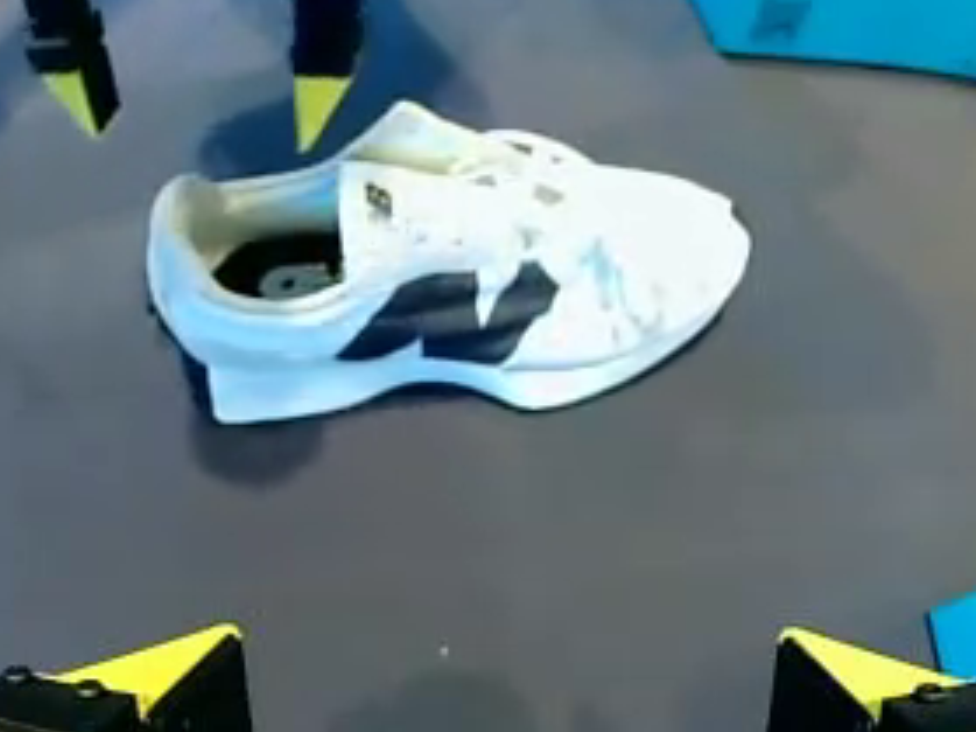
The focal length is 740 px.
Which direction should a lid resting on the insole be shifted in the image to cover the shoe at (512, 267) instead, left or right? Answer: right
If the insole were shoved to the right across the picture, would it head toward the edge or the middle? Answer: the middle
